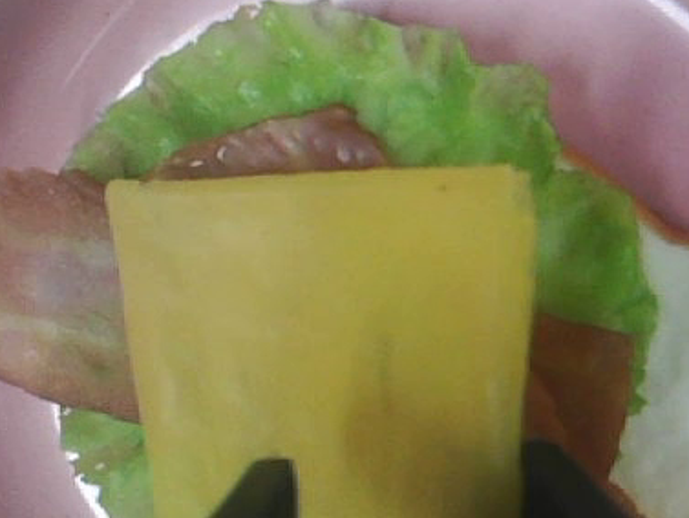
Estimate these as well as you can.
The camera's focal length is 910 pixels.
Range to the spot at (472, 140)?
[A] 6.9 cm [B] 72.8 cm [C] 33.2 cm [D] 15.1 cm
[D] 15.1 cm
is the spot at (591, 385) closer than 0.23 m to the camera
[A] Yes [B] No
[A] Yes
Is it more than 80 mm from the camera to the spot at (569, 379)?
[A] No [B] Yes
[B] Yes
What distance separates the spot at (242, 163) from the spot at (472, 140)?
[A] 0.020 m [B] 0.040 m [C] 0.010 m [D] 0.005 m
[B] 0.040 m
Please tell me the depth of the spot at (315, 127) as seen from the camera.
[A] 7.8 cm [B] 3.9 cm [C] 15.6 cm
[C] 15.6 cm
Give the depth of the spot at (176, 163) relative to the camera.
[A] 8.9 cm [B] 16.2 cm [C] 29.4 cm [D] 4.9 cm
[B] 16.2 cm
